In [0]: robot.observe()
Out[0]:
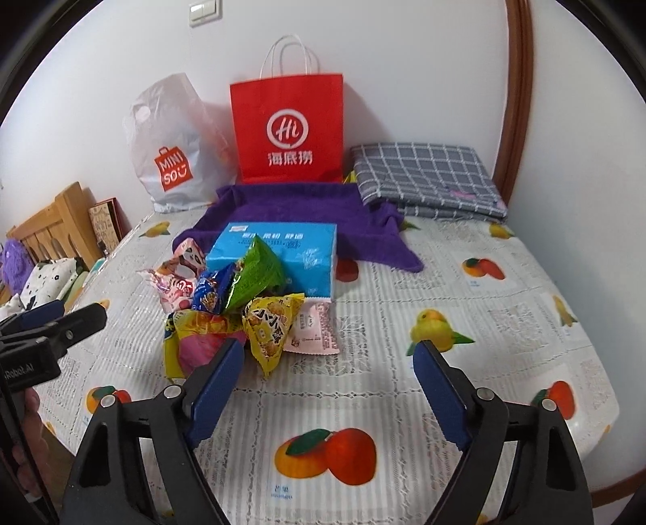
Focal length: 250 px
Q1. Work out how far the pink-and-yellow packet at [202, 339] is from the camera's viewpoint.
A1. 0.195m

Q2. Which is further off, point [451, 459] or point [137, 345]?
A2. point [137, 345]

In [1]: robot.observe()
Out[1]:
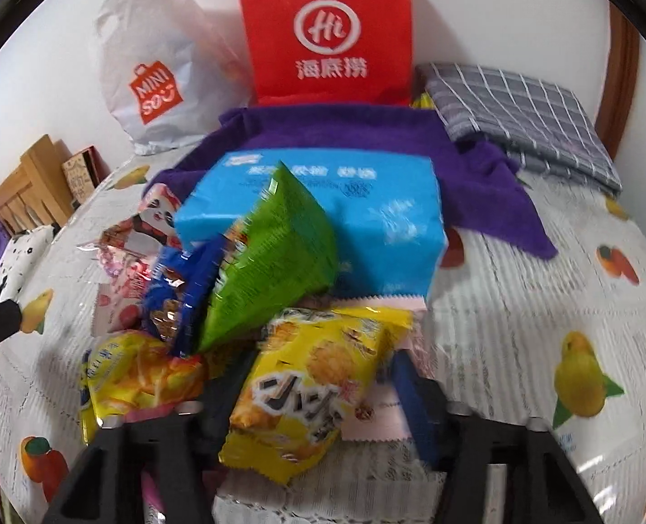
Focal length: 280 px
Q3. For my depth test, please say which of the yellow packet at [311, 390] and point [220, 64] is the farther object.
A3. point [220, 64]

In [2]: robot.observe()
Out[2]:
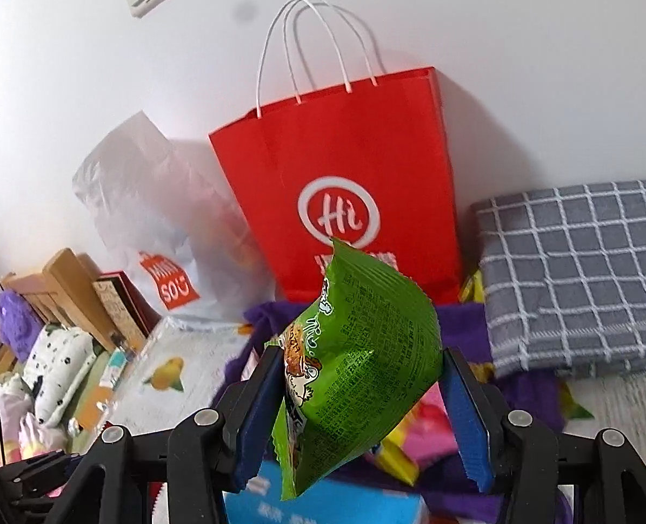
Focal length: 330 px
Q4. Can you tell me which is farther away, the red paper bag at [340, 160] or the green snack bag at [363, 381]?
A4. the red paper bag

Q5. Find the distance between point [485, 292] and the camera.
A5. 0.319m

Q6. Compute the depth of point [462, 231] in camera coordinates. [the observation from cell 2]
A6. 0.416m

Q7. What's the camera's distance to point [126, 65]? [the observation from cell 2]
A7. 0.398m

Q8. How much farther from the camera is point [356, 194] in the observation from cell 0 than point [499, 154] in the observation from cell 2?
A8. 0.145m

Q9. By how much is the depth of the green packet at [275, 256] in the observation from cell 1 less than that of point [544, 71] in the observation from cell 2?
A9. 0.155m

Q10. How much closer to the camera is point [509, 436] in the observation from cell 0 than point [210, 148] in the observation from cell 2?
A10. 0.402m

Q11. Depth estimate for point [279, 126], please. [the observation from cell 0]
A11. 0.431m

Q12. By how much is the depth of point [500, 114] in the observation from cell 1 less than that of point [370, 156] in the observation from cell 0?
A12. 0.251m

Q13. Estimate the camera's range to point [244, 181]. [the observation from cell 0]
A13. 0.516m

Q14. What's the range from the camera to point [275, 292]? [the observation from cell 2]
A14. 0.472m

